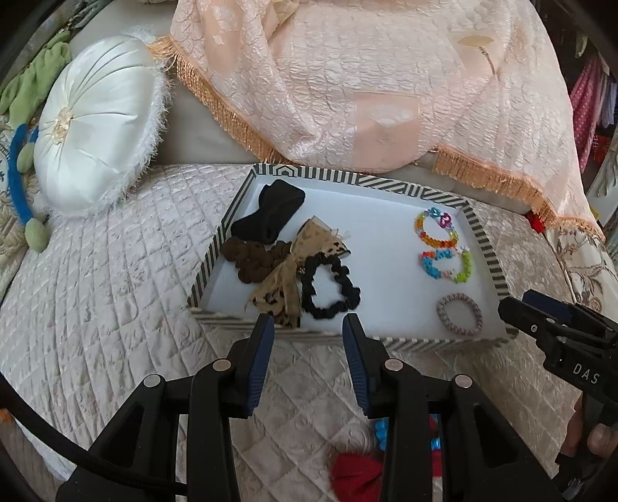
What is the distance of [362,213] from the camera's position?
1.017 ft

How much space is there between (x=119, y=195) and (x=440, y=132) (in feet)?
1.722

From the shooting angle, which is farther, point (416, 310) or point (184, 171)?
point (184, 171)

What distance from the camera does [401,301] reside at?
232mm

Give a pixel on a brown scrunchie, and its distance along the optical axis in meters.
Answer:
(250, 263), 0.225 meters

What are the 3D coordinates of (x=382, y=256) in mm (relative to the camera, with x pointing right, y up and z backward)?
(85, 4, -267)

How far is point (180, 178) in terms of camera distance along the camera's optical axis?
36.5 centimetres

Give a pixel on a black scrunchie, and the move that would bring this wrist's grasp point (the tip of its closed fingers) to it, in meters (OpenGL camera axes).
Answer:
[328,287], offset (0.019, 0.006, -0.105)

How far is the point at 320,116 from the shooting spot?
1.078 feet

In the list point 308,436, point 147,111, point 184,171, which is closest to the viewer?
point 308,436

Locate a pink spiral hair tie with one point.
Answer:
(460, 312)

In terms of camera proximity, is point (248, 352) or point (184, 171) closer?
point (248, 352)

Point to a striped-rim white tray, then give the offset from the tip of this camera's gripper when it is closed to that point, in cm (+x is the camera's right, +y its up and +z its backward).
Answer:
(483, 240), offset (24.0, 6.1, -13.3)

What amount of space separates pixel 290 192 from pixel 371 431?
26.8cm

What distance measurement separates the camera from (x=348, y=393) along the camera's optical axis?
0.175 meters

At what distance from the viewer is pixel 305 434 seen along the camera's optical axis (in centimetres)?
15.0

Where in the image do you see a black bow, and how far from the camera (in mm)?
(270, 213), 242 mm

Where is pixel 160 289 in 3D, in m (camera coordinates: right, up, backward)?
(-0.164, -0.033, -0.223)

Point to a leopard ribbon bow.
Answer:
(292,270)

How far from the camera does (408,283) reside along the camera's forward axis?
0.245 meters

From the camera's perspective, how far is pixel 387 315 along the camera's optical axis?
0.221 m

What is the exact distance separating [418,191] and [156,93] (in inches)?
17.40

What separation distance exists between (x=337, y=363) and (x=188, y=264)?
192 mm
